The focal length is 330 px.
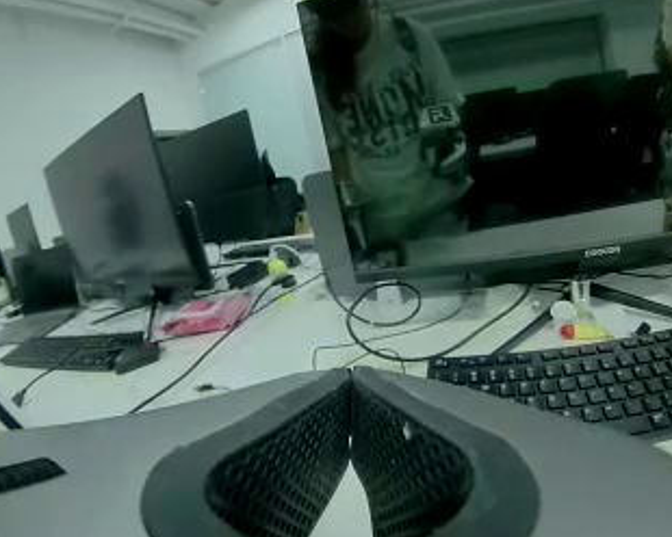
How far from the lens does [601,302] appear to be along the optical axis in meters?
0.367

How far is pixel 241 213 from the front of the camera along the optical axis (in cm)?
95.1

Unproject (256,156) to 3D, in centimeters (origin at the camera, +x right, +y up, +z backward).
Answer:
(-22.2, 30.5, -85.3)

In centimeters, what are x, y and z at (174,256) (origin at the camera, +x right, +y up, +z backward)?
(-30.5, 1.6, -58.6)

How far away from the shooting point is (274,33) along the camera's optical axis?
253.2 centimetres

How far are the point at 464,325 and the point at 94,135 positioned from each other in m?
0.787

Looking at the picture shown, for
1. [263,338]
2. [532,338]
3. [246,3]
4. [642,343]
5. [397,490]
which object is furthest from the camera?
[246,3]

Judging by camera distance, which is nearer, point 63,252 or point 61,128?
point 63,252

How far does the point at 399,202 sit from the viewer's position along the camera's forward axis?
37.2 centimetres

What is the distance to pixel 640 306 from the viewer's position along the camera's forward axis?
0.326 m

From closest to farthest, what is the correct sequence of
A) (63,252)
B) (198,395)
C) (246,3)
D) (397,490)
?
(397,490) < (198,395) < (63,252) < (246,3)

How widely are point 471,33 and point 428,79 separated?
0.067m

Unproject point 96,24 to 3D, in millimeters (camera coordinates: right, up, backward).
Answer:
(-2243, 2116, -2082)

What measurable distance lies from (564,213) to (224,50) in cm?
354.9

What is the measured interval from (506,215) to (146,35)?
381.7 cm

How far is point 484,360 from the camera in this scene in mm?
335

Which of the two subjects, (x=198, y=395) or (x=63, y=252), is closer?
(x=198, y=395)

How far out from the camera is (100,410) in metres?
0.428

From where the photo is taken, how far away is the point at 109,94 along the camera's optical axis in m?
2.333

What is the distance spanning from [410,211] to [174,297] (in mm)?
724

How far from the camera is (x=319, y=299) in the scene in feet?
2.176

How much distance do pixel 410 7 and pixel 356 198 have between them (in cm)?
22.8
